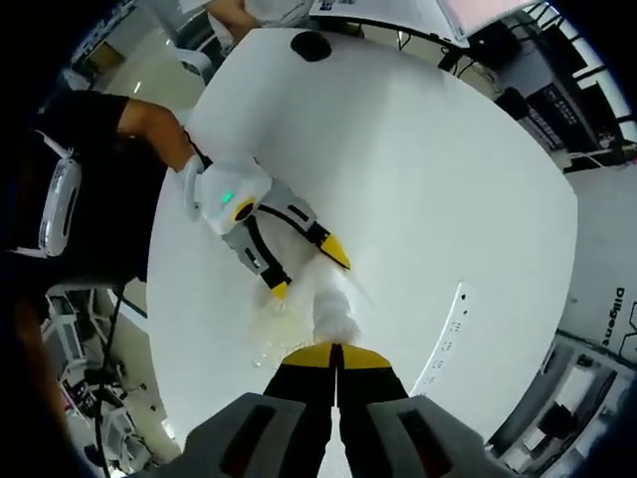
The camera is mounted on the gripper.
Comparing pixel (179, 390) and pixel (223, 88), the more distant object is pixel (179, 390).
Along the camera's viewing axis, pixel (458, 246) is 298mm out.
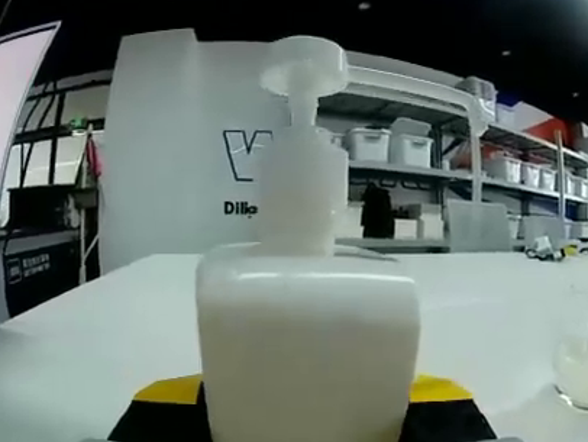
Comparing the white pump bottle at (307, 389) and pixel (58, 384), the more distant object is pixel (58, 384).
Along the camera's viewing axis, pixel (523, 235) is 2272mm out.
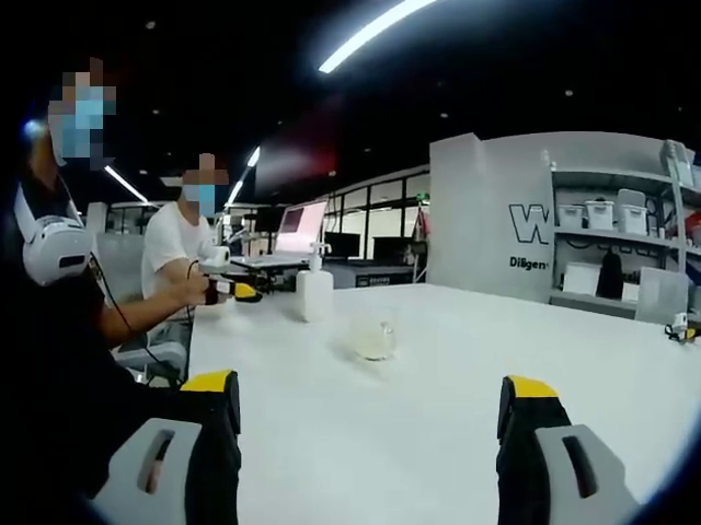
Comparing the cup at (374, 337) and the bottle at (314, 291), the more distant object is the bottle.
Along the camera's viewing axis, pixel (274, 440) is 157mm out.
